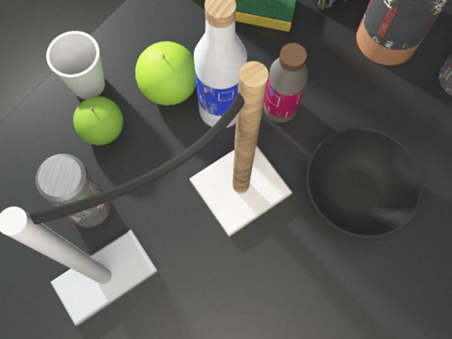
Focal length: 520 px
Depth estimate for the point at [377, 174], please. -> From the viewpoint of this photo, the point at [377, 174] is 68.8 cm away.
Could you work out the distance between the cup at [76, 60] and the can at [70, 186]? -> Measured in 3D, the distance from the cup at [76, 60] to the can at [70, 186] is 23.9 cm.
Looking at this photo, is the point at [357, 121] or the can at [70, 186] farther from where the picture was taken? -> Checking the point at [357, 121] against the can at [70, 186], the farther from the camera turns out to be the point at [357, 121].
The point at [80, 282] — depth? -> Seen from the camera, the point at [80, 282] lies at a depth of 63.1 cm.
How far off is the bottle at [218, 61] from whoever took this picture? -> From the viewpoint of this photo, the bottle at [218, 61] is 56.3 cm away.
